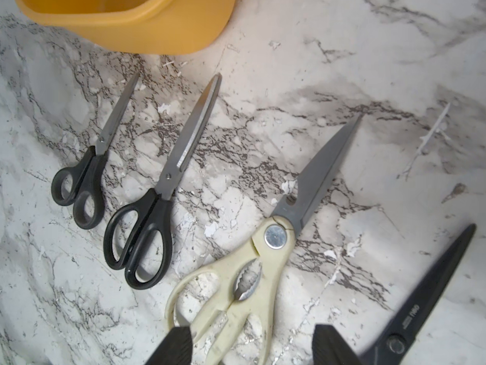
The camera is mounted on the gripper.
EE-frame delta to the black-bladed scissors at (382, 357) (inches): right: 3.1, down: 2.2, forward: 1.3
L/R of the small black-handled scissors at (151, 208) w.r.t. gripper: left
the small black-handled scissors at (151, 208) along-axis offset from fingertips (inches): 4.5
